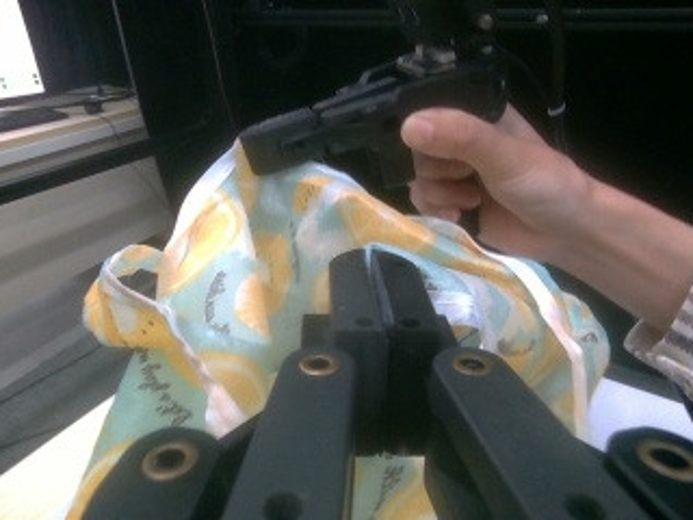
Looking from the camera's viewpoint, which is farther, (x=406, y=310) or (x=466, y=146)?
(x=466, y=146)

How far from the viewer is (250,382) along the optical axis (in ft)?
0.447

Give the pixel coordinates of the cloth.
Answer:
(221,293)

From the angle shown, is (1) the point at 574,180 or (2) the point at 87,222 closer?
(1) the point at 574,180

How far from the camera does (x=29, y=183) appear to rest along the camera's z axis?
0.989 metres

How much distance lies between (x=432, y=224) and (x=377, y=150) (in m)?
0.095

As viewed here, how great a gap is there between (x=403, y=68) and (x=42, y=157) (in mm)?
1426

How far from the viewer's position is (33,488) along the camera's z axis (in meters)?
0.438

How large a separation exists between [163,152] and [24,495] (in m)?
1.016

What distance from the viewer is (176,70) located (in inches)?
47.92

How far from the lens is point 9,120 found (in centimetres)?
141.0

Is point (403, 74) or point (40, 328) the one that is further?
point (40, 328)

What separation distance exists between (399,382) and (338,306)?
1.8 centimetres

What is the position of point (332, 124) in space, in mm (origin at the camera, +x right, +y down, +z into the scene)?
(-7, -68, 236)

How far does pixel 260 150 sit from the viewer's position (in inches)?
9.31

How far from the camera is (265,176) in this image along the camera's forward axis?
0.243 meters

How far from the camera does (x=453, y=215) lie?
0.912ft

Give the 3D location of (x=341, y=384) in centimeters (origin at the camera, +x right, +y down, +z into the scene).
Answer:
(-0.1, 1.8, 6.8)
